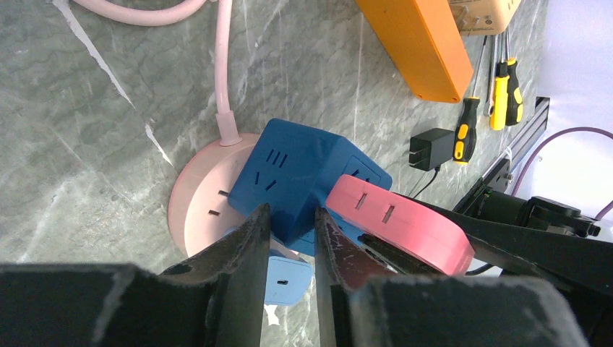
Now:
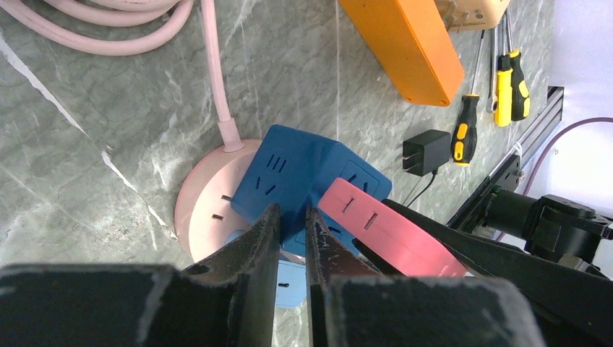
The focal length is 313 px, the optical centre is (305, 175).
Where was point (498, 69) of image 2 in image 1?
[496, 75]
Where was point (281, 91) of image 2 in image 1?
[309, 79]
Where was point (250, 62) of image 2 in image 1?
[284, 49]
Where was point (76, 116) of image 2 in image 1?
[125, 87]
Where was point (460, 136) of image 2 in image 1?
[460, 136]
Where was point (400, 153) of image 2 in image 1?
[407, 148]
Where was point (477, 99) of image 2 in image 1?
[477, 102]
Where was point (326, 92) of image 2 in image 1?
[347, 84]
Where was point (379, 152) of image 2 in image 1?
[389, 146]
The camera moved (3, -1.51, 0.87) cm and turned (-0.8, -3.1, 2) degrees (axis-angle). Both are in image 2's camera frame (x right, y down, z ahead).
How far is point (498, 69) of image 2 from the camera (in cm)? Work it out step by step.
In image 1: (496, 75)
Lens distortion: small
Without the rotation = (496, 75) rotated by (0.8, 3.1, -2) degrees = (517, 59)
Shift in x = 517 - 498 = 19 px
Pixels from centre = 517 - 305 = 212 px
Depth = (focal length * move right - pixels from centre * move ahead) / shift = (313 * 3 - 212 * 0.87) / 19 = (939 - 184.44) / 19 = 754.56 / 19 = 39.7 cm
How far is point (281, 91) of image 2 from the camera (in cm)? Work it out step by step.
In image 1: (309, 79)
Lens distortion: small
Without the rotation = (309, 79) rotated by (0.8, 3.1, -2) degrees = (323, 74)
Shift in x = 323 - 281 = 42 px
Pixels from centre = 323 - 305 = 18 px
Depth = (focal length * move right - pixels from centre * move ahead) / shift = (313 * 3 - 18 * 0.87) / 42 = (939 - 15.66) / 42 = 923.34 / 42 = 22.0 cm
